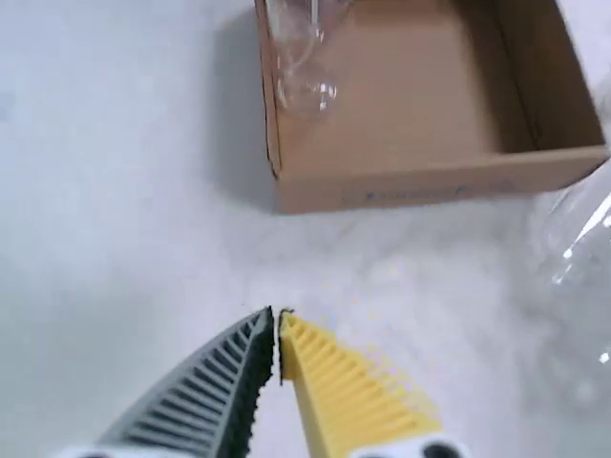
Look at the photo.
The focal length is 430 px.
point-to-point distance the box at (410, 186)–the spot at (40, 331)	244 mm.
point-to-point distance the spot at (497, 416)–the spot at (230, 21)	319 mm.
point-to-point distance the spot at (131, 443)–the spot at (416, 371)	202 mm.
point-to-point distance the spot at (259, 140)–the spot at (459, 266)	154 mm.
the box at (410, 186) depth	250 mm.
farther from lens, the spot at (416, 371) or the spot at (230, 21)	The spot at (230, 21).
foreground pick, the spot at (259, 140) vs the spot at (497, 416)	The spot at (497, 416).
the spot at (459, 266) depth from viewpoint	265 mm.
